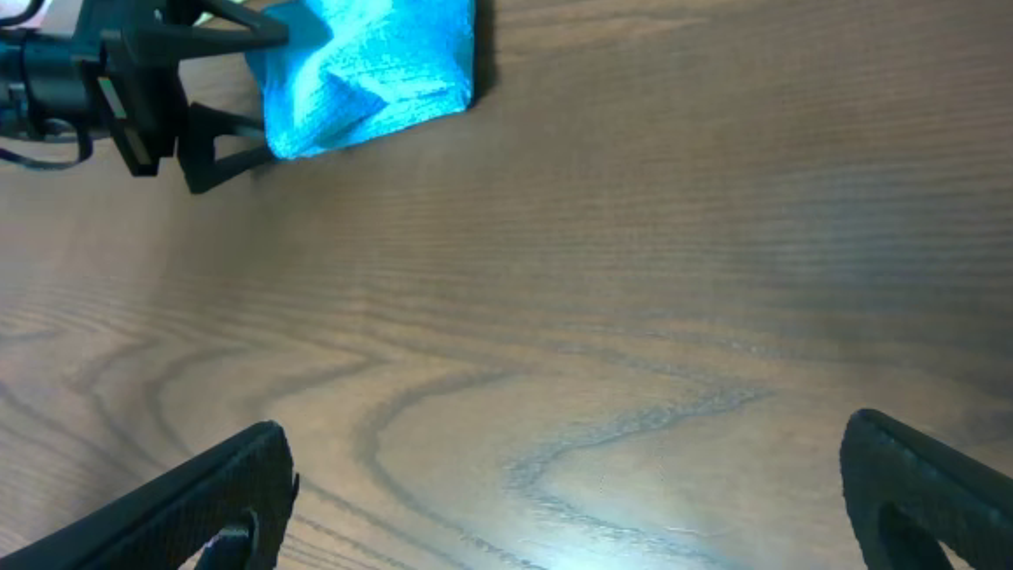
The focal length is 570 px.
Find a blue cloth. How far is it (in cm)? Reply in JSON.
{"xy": [370, 72], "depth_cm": 32.0}
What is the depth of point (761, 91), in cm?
25.3
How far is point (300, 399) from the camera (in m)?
0.323
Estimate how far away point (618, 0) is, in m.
0.310
